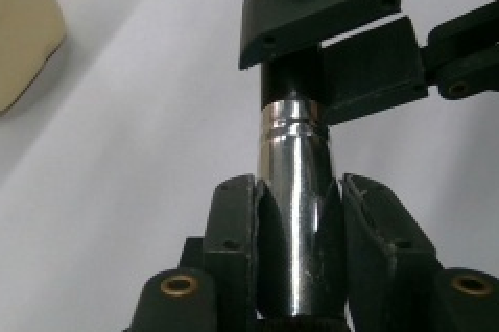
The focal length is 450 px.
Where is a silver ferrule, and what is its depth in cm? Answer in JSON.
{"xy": [299, 214], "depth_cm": 8.5}
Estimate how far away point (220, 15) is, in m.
0.269
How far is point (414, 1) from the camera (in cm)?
26.6
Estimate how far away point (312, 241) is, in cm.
8.4
